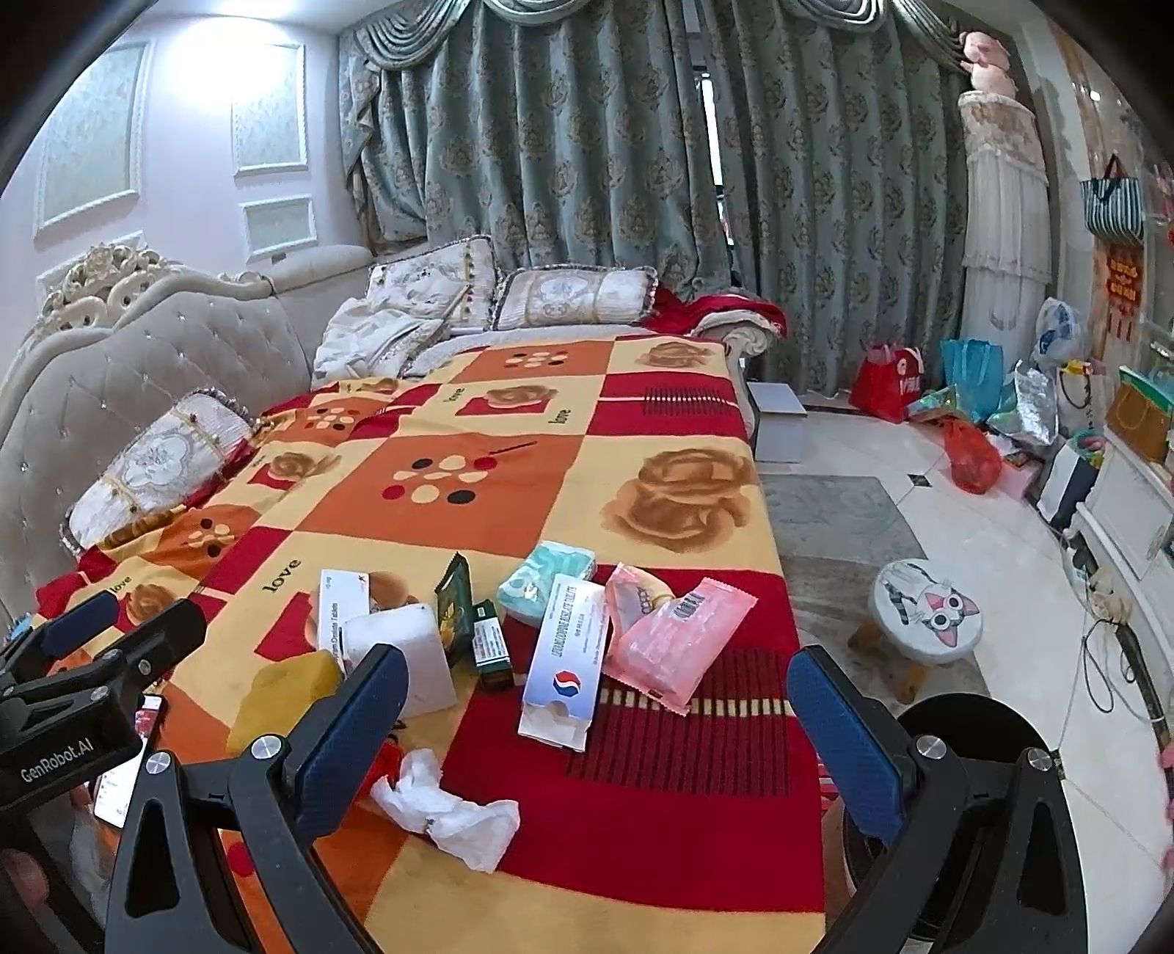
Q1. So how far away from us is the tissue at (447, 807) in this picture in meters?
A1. 0.194m

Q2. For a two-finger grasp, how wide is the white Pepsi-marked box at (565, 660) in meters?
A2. 0.046m

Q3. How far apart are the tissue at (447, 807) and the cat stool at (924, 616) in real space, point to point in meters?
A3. 0.841m

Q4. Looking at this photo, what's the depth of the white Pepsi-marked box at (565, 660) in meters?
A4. 0.281m

